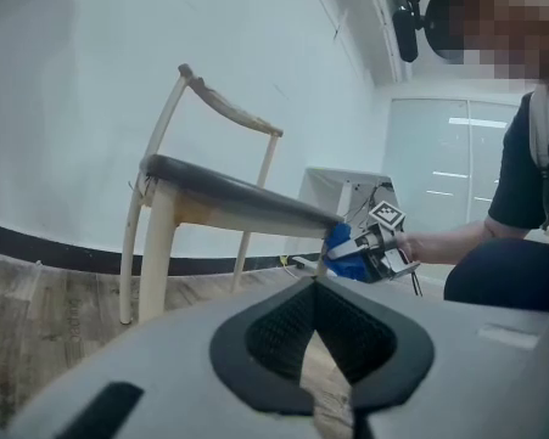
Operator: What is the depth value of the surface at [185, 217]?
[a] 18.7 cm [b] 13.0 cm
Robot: a
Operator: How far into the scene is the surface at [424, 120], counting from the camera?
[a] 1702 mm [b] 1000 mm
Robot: a
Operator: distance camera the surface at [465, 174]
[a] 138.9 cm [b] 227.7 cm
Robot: a
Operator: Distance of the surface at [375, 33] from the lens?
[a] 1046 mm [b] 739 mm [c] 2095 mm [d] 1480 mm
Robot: d
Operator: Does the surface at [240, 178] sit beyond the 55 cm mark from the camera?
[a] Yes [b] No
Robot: a
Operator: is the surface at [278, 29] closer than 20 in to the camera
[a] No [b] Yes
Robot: a
